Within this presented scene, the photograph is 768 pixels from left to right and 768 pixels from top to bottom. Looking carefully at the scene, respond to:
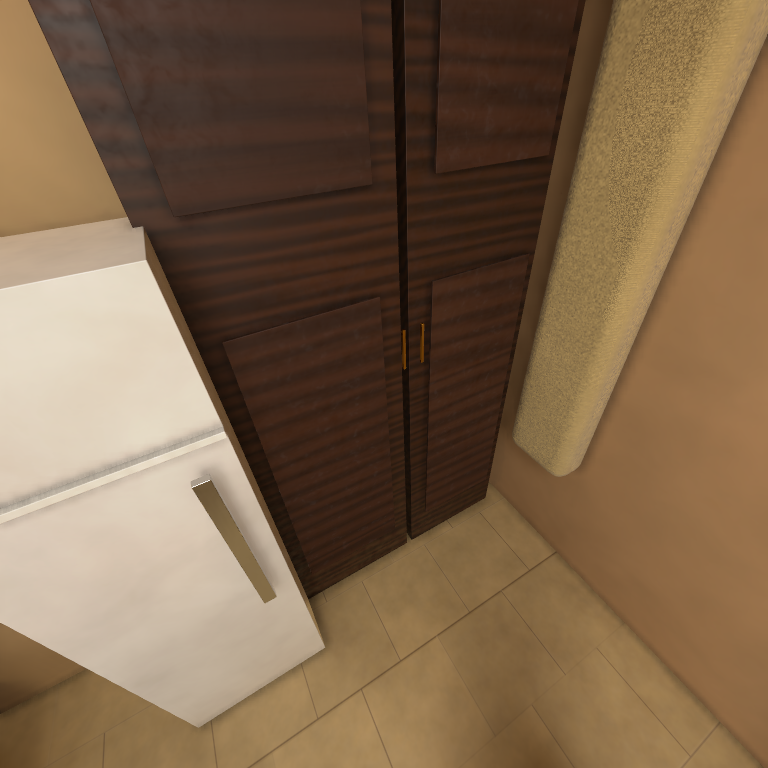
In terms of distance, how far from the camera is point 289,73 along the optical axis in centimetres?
71.5

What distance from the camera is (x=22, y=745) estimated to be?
1.51 metres

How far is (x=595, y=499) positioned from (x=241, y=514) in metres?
1.49

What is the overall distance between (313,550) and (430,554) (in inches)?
28.81

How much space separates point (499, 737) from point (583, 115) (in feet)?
7.44

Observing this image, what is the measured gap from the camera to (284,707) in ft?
5.12

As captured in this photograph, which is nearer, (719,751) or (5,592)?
(5,592)

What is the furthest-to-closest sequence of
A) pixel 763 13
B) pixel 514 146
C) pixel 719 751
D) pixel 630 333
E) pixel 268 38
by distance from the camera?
1. pixel 719 751
2. pixel 630 333
3. pixel 514 146
4. pixel 763 13
5. pixel 268 38

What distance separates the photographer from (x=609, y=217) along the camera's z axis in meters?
1.04

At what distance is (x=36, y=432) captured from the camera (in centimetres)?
63.2

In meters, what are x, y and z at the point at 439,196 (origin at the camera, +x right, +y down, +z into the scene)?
(0.157, -0.532, 1.035)

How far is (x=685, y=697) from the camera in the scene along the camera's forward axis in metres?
1.51

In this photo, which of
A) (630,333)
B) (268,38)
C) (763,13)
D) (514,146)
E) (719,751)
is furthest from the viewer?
(719,751)

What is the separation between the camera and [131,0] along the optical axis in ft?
1.88

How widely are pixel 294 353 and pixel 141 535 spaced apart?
0.58 m

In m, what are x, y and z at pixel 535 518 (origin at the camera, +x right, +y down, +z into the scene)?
(0.862, 0.765, 2.078)

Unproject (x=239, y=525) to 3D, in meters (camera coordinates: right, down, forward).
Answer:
(-0.396, 0.387, 1.000)

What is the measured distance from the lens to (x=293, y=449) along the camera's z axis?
1251 mm

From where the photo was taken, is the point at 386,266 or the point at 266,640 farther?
the point at 266,640

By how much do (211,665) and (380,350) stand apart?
1281 mm

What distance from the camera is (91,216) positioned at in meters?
0.88

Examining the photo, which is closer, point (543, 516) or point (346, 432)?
point (346, 432)

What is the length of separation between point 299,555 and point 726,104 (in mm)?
1981
